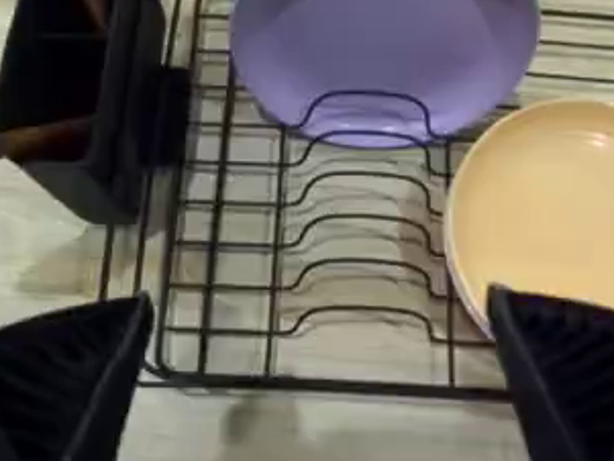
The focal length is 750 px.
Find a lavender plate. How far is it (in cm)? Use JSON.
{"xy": [386, 23], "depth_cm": 43.8}
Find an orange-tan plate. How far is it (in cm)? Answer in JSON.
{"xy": [596, 217], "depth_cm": 46.4}
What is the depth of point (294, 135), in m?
0.504
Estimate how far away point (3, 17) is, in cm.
52.1
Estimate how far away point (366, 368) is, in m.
0.458
